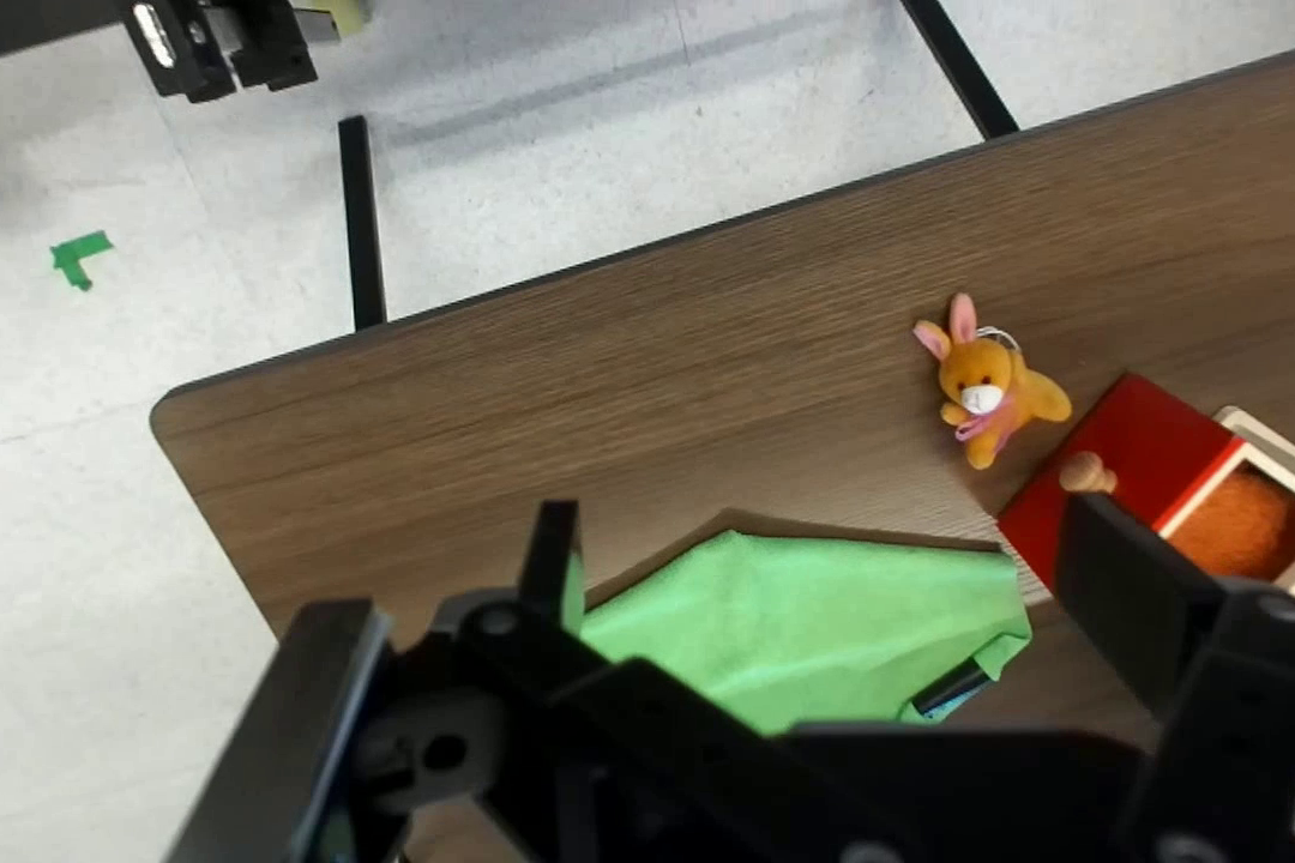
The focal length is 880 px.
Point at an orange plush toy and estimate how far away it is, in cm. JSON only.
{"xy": [997, 391], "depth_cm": 44.3}
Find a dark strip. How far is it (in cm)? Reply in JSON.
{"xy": [959, 67], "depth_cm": 84.0}
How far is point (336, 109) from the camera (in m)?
1.052
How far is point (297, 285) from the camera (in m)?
1.149
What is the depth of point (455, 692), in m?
0.110
